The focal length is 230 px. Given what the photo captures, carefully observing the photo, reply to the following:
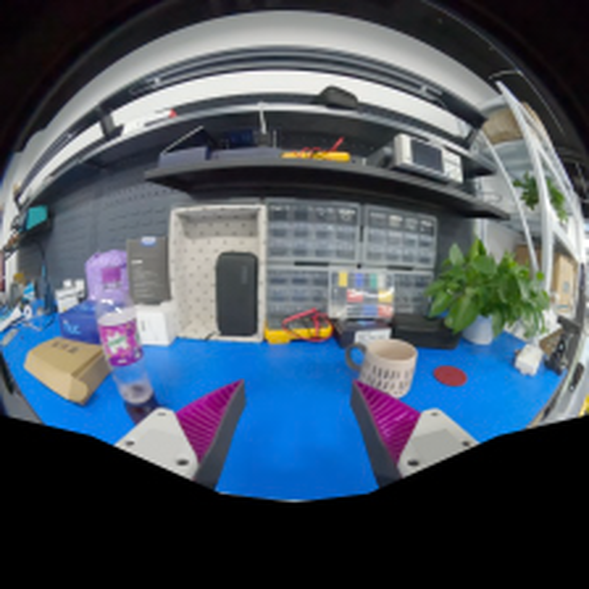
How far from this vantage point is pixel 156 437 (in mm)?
70

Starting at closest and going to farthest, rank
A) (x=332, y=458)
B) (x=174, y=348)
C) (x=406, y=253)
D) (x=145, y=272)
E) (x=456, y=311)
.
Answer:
(x=332, y=458) < (x=456, y=311) < (x=174, y=348) < (x=145, y=272) < (x=406, y=253)

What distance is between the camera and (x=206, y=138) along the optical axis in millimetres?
525

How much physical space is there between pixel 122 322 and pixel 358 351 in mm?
510

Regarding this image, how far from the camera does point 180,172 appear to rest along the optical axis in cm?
44.6

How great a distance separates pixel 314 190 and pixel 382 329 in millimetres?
515

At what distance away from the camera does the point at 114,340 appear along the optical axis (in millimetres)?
206

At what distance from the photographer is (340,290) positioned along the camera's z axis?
0.616m

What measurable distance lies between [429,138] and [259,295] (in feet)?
2.477

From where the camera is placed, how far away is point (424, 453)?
0.197ft

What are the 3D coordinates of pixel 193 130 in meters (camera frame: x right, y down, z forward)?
(-0.346, -0.555, 0.570)

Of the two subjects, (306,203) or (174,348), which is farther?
(306,203)

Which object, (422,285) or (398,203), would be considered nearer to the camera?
(422,285)

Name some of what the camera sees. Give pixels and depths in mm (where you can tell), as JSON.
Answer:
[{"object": "blue table", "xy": [290, 422], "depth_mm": 311}, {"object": "purple-topped water dispenser", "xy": [114, 306]}, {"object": "woven cup", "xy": [390, 366], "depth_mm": 329}, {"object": "small dark cup", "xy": [138, 393], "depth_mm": 234}]

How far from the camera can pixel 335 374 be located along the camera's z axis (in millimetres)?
446

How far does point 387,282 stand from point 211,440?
62.8 cm

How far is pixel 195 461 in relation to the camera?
0.063 metres

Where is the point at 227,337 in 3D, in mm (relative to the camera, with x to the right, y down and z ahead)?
(-179, 117, 583)
